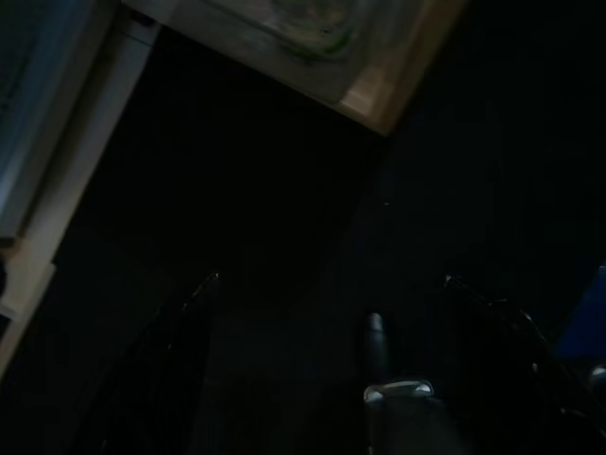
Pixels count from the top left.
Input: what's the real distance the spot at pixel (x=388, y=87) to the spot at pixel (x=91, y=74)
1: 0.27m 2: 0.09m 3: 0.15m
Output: 1
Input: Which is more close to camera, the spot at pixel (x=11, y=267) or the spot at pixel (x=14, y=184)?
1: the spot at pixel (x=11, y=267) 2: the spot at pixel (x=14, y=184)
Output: 2
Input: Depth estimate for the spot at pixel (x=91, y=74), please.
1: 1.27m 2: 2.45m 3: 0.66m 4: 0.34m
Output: 4
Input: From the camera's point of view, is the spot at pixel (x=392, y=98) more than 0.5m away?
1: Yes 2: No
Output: 2
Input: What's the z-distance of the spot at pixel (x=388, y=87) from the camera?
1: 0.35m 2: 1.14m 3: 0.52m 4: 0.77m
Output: 1
